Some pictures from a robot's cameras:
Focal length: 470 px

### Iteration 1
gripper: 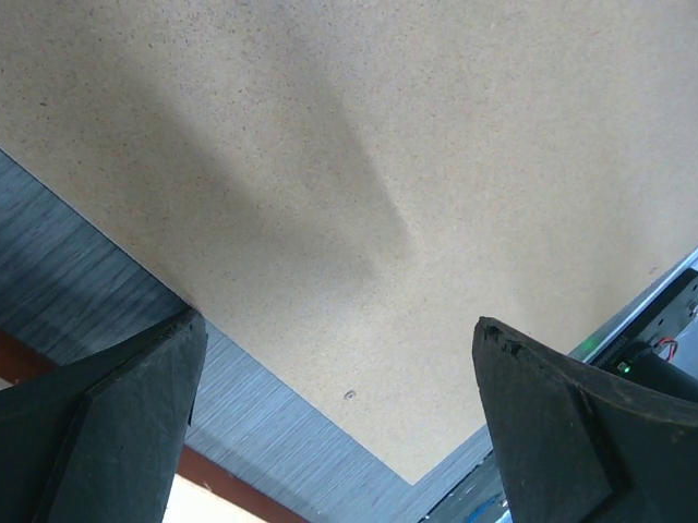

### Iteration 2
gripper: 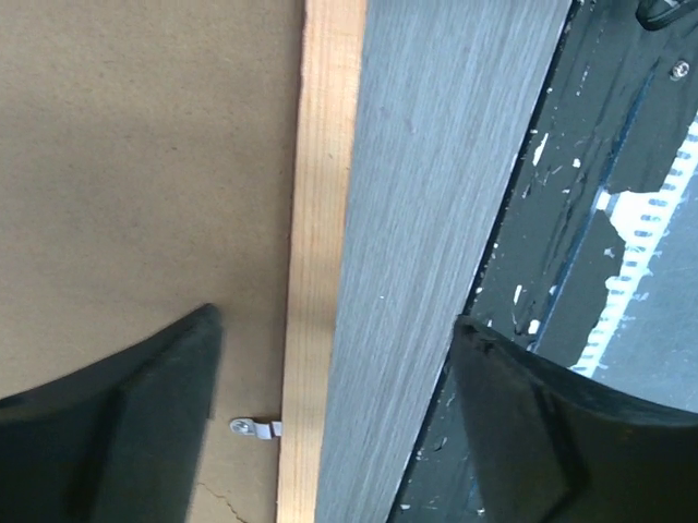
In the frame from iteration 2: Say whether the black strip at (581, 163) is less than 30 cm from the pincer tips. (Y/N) Y
